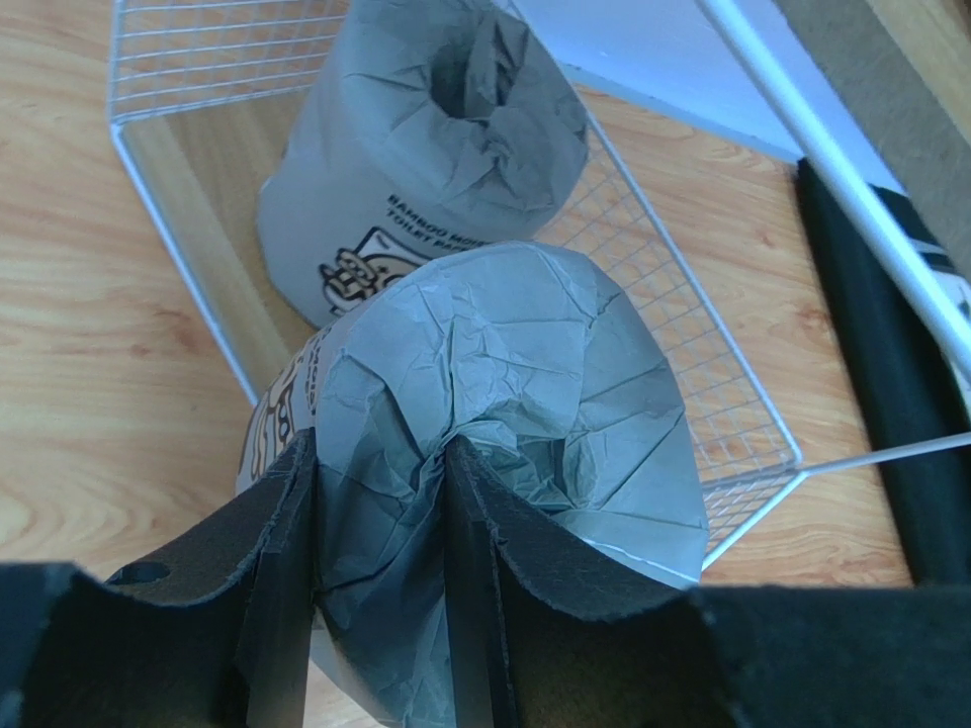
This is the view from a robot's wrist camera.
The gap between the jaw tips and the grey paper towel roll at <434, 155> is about 11.0 cm.
